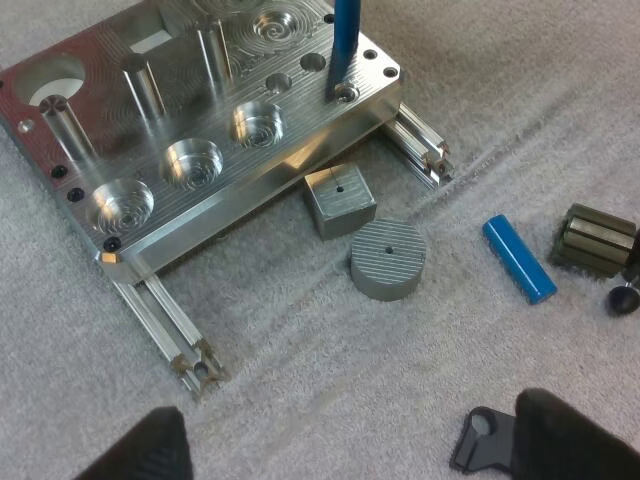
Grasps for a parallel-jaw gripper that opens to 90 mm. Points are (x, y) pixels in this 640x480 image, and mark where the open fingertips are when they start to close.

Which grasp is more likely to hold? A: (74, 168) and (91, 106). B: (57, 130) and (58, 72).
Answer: A

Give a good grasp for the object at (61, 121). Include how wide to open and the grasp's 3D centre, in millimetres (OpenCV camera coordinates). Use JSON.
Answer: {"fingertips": [[42, 151], [100, 123]], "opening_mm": 39, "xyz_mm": [-164, -72, 387]}

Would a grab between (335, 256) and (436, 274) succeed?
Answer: Yes

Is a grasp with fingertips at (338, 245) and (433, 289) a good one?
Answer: Yes

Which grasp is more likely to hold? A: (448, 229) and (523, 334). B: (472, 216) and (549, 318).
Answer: B

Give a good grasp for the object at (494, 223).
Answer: [[476, 214], [557, 314]]

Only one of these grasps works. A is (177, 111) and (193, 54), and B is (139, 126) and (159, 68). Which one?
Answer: B

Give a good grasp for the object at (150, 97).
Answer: [[117, 105], [175, 87]]

